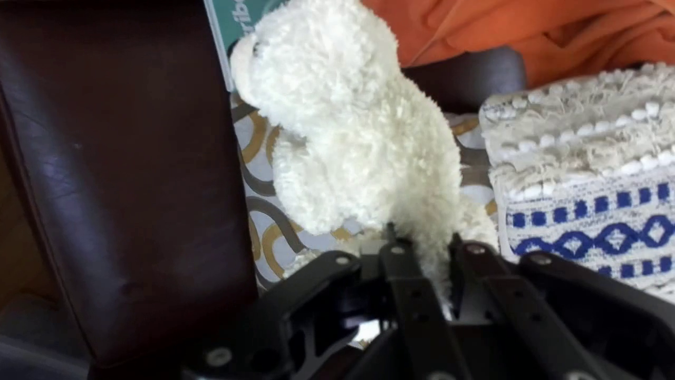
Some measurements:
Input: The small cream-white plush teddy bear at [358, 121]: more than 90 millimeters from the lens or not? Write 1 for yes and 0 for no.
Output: 1
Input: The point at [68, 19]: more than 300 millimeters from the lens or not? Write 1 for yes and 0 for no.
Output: 1
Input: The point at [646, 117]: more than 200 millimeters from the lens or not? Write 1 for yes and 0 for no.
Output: 1
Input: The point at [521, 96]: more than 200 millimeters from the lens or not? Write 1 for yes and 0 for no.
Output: 1
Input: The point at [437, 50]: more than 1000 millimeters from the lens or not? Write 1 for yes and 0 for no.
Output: 0
